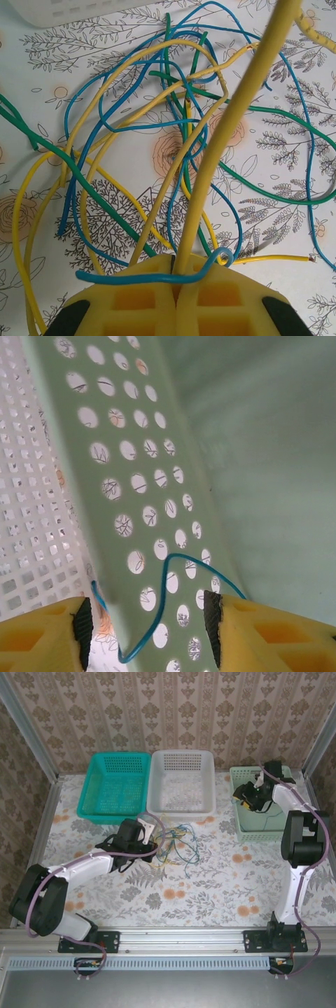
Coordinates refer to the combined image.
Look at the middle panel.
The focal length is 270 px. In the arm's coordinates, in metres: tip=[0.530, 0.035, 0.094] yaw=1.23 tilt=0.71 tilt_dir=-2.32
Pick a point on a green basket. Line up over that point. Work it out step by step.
Green basket: pixel (235, 440)
Where the gripper would land: (207, 566)
Offset right in the image ≈ 0.001 m
Offset up in the image ≈ 0.058 m
Image right, in the arm's axes = (cos(yaw), sin(yaw)) = (cos(1.23), sin(1.23)) = (0.334, 0.942)
Image up, in the arm's axes = (-sin(yaw), cos(yaw)) = (-0.942, 0.334)
Move = offset right × image right + offset up × image up = 0.001 × (0.334, 0.942) + 0.058 × (-0.942, 0.334) = (-0.054, 0.020) m
Target = tip + move = (0.530, 0.035) + (-0.054, 0.020) = (0.476, 0.055) m
Distance to move = √((-0.054)² + 0.020²) = 0.058 m
Lined up before the move (within 0.02 m)? 0.058 ≥ 0.02, so no
